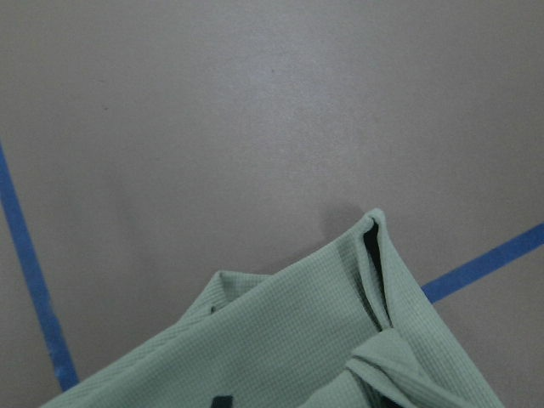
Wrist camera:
camera-to-surface at x=211, y=244 distance (millimetres): 214
the surface at x=76, y=290 range from camera (millimetres): 216
the surface at x=211, y=244 distance from the surface at x=373, y=229 (millimetres): 88
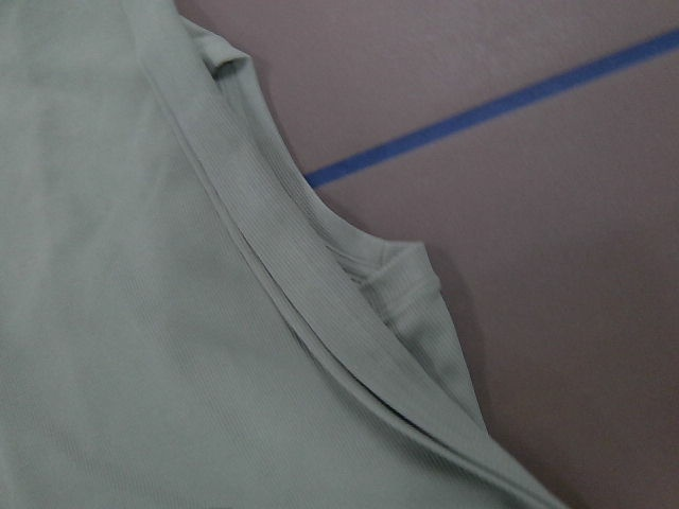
camera-to-surface at x=267, y=397 distance (millimetres): 266
the surface at x=524, y=121 range from camera (millimetres): 251
the surface at x=267, y=397 distance from the surface at x=107, y=448 (millimetres): 108
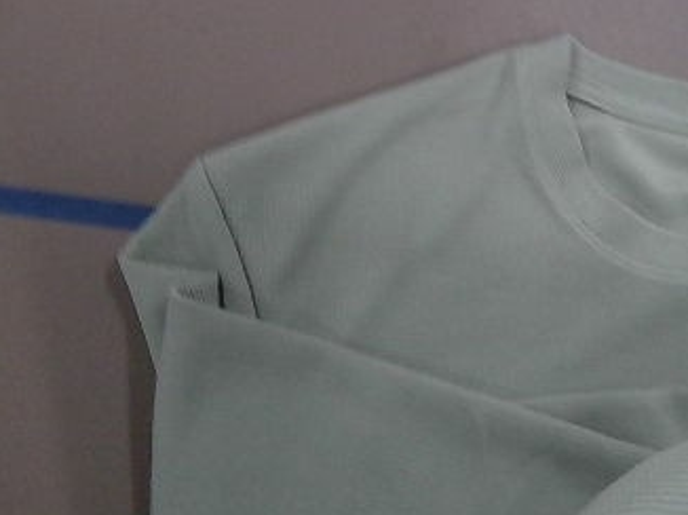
camera-to-surface at x=129, y=119 distance (millimetres): 370
the surface at x=558, y=478 range from camera (millimetres): 368
the surface at x=450, y=393 distance from the surface at x=332, y=383 (millimetres): 44
